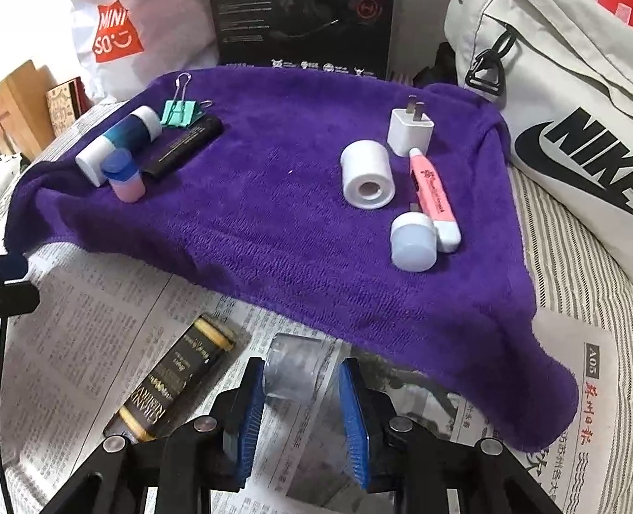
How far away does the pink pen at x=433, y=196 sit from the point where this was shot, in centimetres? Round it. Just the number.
17
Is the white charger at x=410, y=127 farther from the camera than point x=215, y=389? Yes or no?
Yes
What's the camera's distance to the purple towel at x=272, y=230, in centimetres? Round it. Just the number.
16
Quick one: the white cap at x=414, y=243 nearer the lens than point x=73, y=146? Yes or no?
Yes
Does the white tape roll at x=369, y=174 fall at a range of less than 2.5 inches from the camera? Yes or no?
No
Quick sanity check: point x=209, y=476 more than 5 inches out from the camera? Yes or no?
No
